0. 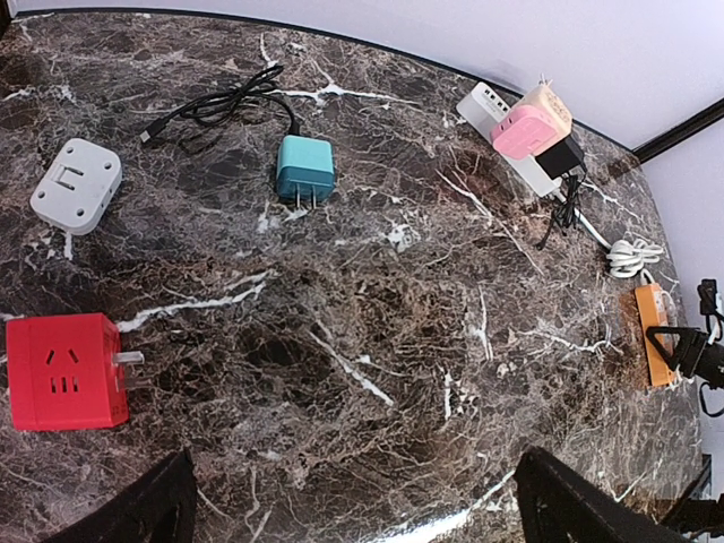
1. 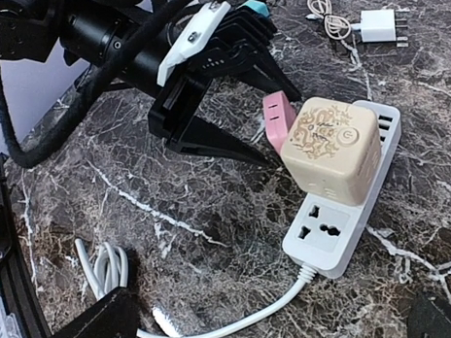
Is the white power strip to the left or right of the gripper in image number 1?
right
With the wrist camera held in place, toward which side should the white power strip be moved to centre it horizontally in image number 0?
left
